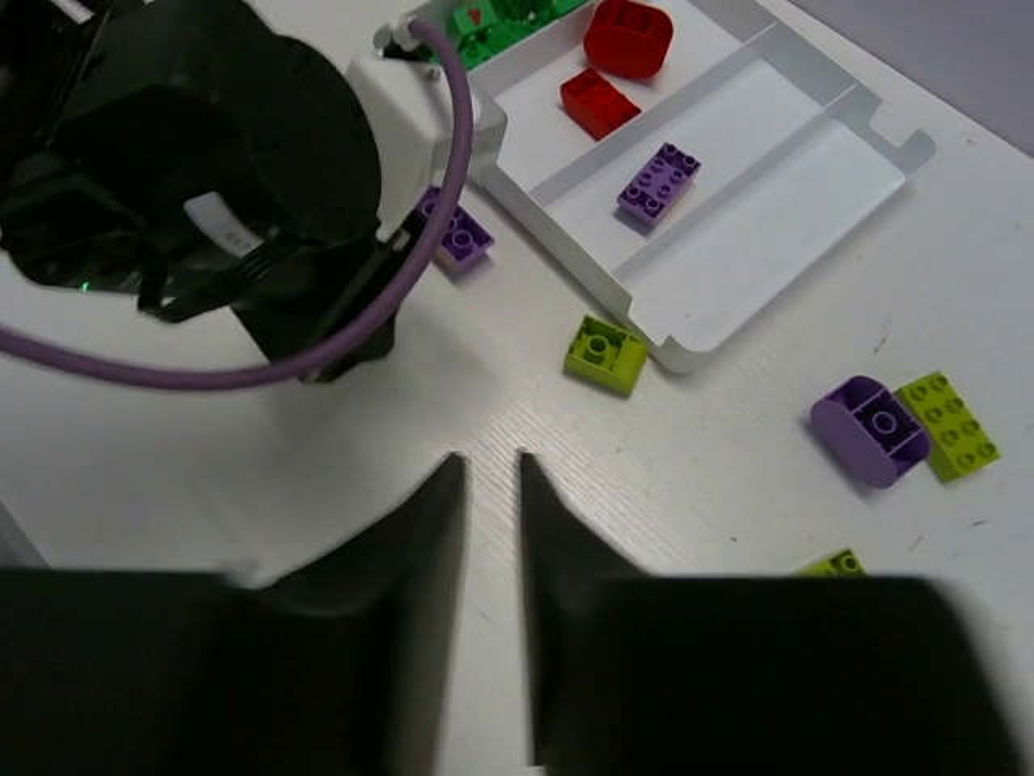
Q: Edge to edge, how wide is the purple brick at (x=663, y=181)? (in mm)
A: 32
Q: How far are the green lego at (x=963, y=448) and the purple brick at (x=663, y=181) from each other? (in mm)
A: 258
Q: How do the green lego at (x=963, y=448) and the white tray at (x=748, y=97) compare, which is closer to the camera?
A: green lego
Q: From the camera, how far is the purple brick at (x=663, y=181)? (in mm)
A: 444
